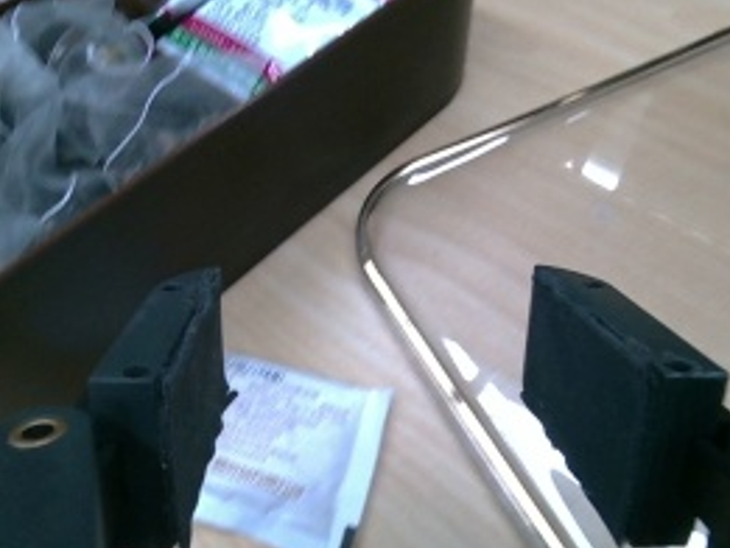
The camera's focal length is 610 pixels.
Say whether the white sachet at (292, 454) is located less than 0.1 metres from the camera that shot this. nope
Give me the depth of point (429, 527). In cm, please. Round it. 16 centimetres
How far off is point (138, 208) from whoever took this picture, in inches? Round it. 6 inches
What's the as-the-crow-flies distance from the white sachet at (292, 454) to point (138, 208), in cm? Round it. 8 centimetres
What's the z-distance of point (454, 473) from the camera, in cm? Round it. 17 centimetres
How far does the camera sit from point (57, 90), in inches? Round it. 7 inches
